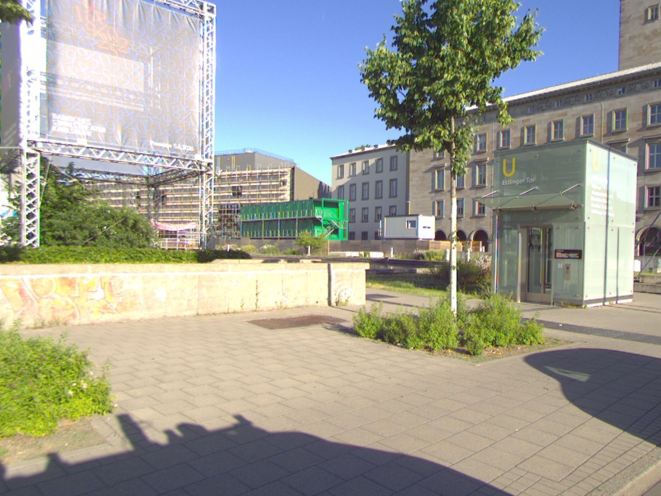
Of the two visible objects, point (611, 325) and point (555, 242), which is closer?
point (611, 325)

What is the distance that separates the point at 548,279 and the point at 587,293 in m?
2.93

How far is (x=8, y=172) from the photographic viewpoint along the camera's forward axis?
17876 mm

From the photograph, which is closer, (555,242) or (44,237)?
(555,242)

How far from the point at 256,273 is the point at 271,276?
35 cm

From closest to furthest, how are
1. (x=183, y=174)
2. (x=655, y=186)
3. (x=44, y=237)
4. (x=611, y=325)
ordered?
(x=611, y=325) < (x=44, y=237) < (x=183, y=174) < (x=655, y=186)

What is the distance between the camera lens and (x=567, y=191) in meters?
13.3

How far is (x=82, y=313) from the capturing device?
841 cm

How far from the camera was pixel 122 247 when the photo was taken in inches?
559

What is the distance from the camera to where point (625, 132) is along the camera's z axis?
53.6m

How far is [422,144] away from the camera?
26.6 feet

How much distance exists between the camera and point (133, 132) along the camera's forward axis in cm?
1544

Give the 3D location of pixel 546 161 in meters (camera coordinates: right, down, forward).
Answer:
(5.91, -2.28, 13.79)

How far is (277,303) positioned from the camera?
1065 cm

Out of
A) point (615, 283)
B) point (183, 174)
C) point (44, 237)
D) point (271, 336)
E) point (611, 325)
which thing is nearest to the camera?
point (271, 336)

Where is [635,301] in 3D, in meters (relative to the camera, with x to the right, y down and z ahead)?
(8.66, 1.46, 14.12)

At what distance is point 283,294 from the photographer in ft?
35.3

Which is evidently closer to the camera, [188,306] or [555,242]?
[188,306]

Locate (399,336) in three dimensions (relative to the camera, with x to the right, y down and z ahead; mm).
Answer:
(999, 1238, 7406)

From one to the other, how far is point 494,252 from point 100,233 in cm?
1143

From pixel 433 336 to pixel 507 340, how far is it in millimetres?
1197

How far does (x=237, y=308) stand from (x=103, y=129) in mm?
7878

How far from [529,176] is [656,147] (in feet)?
171
